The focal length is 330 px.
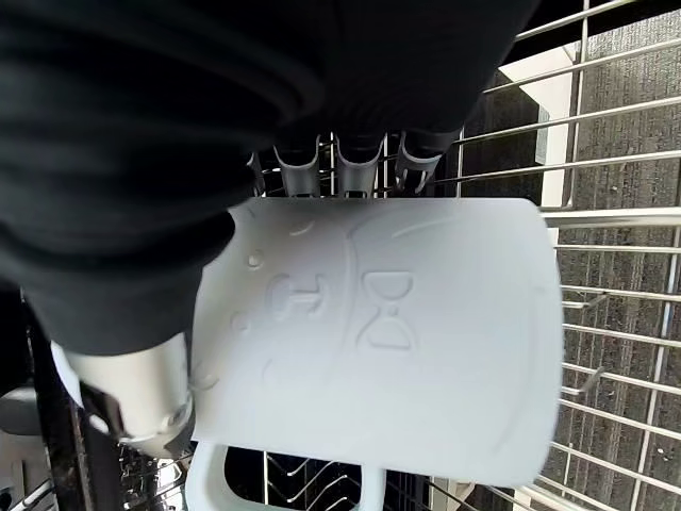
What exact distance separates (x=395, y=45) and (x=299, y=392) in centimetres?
8.4

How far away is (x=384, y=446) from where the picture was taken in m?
0.092

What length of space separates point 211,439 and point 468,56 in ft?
0.384

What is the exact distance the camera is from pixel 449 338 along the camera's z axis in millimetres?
91

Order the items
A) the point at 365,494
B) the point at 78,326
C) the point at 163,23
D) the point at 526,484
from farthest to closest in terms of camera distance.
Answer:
the point at 365,494
the point at 526,484
the point at 78,326
the point at 163,23

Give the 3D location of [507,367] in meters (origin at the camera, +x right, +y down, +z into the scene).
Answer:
(0.047, 0.025, 0.087)

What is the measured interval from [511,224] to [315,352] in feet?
0.221

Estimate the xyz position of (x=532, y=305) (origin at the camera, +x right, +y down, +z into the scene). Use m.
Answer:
(0.055, 0.009, 0.090)

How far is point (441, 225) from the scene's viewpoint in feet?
0.334

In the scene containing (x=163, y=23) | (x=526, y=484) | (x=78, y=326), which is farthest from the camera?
(x=526, y=484)

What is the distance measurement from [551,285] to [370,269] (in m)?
0.048

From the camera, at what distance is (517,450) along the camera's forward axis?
3.38 inches

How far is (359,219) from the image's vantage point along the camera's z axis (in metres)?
0.104

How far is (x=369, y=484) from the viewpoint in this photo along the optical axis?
0.123 meters

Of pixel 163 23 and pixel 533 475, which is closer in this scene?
pixel 163 23

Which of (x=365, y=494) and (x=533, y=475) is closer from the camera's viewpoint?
(x=533, y=475)

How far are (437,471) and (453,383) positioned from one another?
24 mm

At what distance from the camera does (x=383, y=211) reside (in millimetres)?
106

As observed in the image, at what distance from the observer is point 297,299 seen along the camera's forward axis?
9.9 centimetres

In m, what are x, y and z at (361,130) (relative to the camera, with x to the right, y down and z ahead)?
(0.009, -0.036, 0.086)

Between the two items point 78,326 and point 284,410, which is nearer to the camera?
point 78,326

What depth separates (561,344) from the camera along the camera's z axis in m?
0.085
